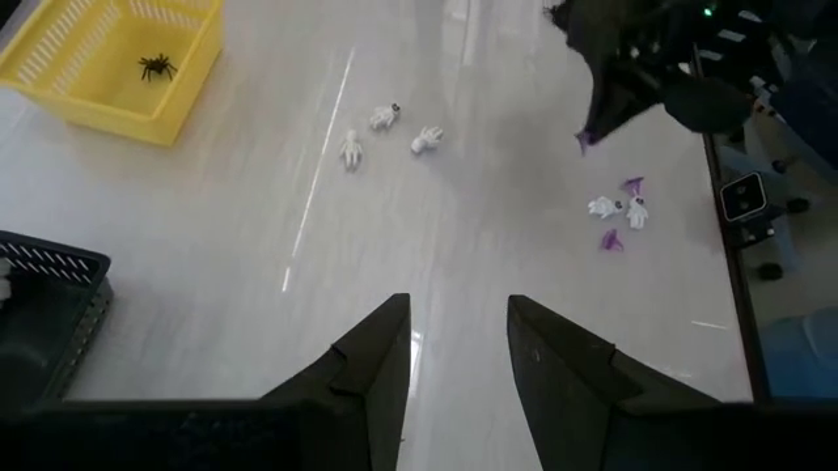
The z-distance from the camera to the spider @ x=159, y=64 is 38.0 centimeters.
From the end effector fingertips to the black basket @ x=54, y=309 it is 32.3 centimeters.
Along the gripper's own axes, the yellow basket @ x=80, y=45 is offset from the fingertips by 29.8 centimeters to the left, 8.9 centimeters up and 28.9 centimeters forward.
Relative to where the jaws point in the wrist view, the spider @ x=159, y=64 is 7.5 centimeters up.
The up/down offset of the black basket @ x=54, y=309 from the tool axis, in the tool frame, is 8.9 centimeters down.
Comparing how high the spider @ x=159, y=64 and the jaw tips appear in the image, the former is higher.
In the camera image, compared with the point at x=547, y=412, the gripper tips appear higher.
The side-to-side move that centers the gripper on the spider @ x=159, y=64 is 25.0 centimeters to the left.
